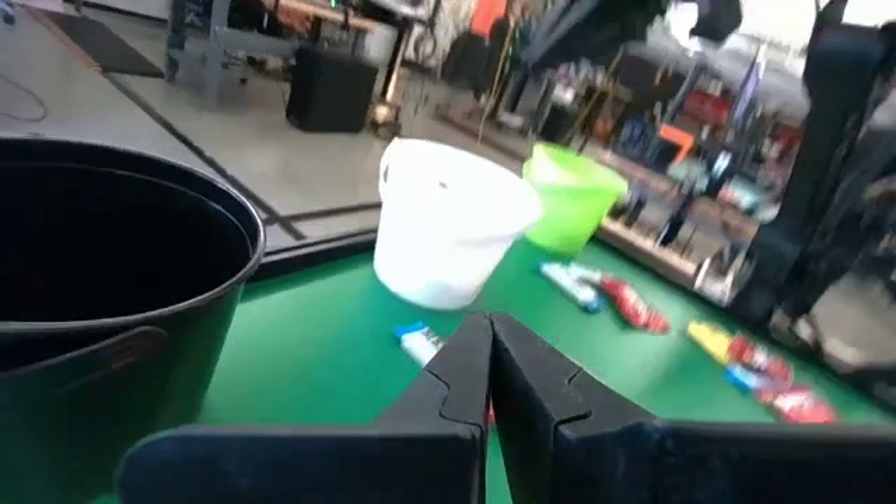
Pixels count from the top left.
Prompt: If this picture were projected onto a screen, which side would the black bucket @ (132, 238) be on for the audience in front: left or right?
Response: left

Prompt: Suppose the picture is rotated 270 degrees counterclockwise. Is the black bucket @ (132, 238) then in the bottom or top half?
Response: top

